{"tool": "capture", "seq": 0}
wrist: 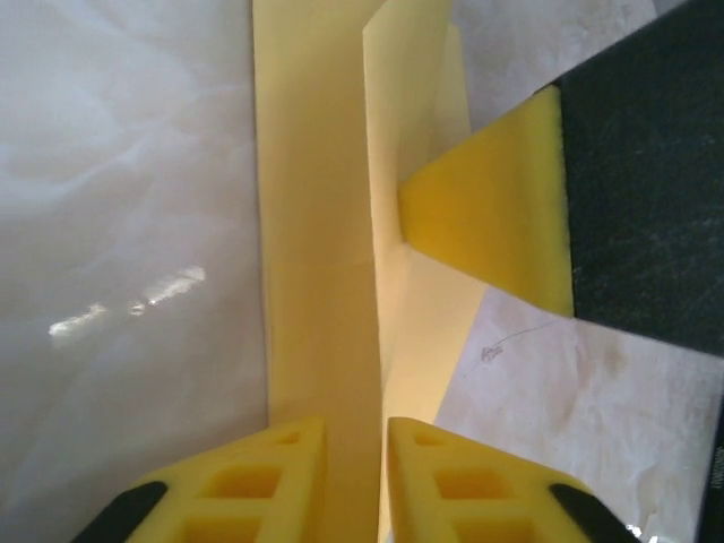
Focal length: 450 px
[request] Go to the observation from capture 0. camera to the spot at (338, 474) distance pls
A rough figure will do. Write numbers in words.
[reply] ten centimetres
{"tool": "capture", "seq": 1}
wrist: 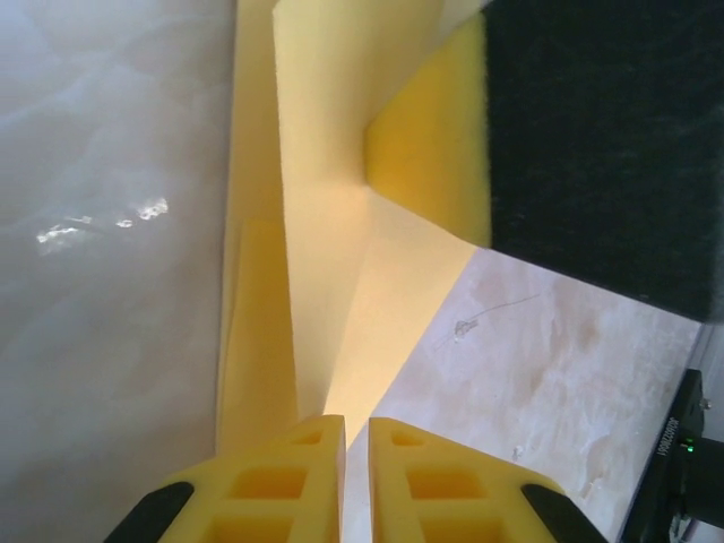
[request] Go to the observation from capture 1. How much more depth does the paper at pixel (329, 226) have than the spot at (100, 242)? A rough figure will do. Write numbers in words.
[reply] three centimetres
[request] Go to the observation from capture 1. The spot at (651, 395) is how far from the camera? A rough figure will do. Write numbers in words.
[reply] thirty-three centimetres
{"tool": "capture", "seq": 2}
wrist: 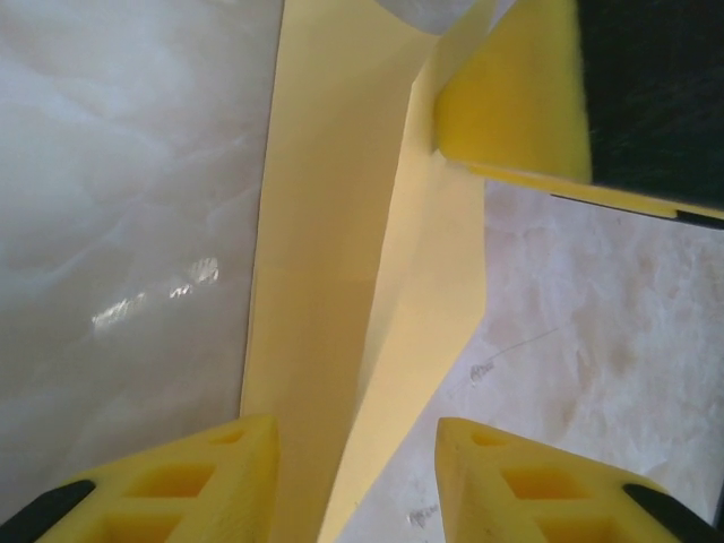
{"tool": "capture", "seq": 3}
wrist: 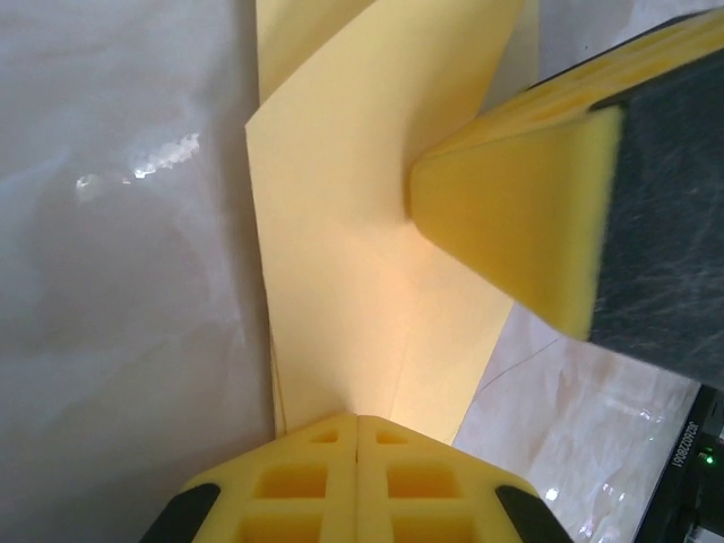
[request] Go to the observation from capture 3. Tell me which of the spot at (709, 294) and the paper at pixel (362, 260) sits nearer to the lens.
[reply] the spot at (709, 294)
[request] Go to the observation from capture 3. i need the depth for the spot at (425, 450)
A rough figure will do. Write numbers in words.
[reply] seven centimetres
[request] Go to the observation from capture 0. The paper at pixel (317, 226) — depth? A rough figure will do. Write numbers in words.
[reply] ten centimetres
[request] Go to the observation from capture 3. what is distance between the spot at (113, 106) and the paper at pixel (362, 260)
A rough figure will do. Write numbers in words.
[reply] five centimetres
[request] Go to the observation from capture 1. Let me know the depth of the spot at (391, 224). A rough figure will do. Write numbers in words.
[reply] twelve centimetres
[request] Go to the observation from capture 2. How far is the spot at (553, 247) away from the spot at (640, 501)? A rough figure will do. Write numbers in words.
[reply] sixteen centimetres
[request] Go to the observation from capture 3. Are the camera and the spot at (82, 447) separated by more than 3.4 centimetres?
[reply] yes
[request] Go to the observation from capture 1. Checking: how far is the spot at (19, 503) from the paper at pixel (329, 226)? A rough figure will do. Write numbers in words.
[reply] eight centimetres
